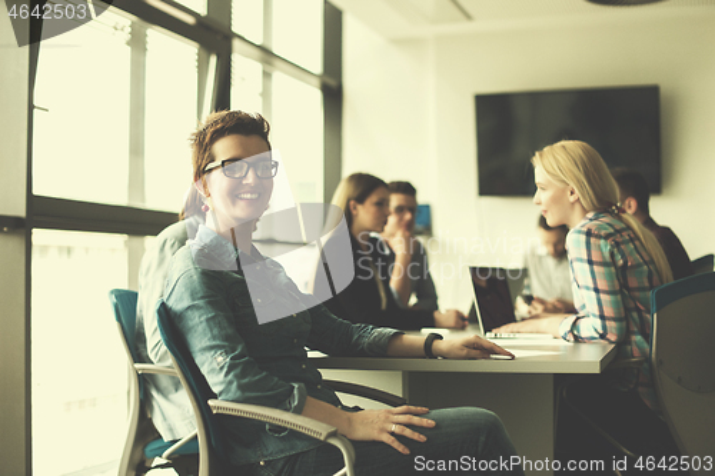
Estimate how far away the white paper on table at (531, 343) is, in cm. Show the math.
Opposite edges: (494, 343), (572, 343)
True size ~ 27.4 cm
Size in the image = 572 - 494 = 78 px
Focal length ~ 630 px
Depth = focal length * true size / size in the image = 630 * 27.4 / 78 = 221.3 cm
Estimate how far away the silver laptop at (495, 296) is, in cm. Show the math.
Opposite edges: (476, 266), (487, 334)
True size ~ 26.7 cm
Size in the image = sqrt((487 - 476)**2 + (334 - 266)**2) = 69 px
Depth = focal length * true size / size in the image = 630 * 26.7 / 69 = 243.8 cm
